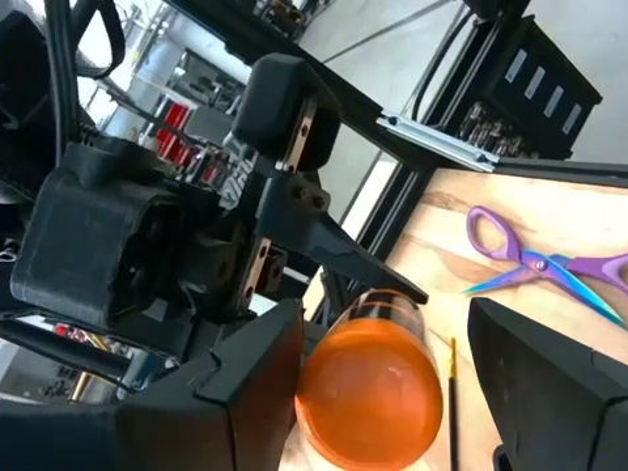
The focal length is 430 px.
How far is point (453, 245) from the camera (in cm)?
46.4
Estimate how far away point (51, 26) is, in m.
0.15
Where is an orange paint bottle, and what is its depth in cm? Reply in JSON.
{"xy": [372, 383], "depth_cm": 9.3}
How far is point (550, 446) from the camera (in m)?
0.07
